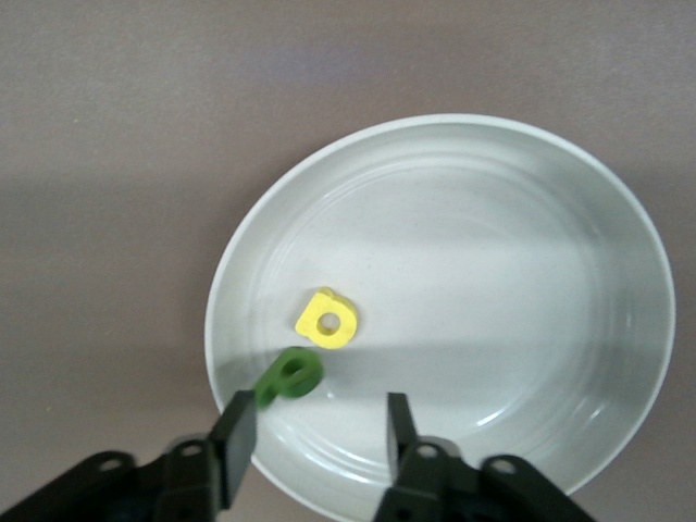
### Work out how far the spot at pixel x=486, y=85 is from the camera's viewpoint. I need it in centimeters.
Approximately 17.2 cm.

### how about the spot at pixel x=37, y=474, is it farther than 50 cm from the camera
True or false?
False.

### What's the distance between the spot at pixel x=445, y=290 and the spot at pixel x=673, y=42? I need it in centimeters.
13.5 cm or so.

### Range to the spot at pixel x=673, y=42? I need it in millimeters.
It's roughly 167 mm from the lens.

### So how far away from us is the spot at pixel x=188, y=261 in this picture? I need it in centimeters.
That's 19.3 cm.

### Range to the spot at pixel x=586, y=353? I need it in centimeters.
I'd say 19.6 cm.

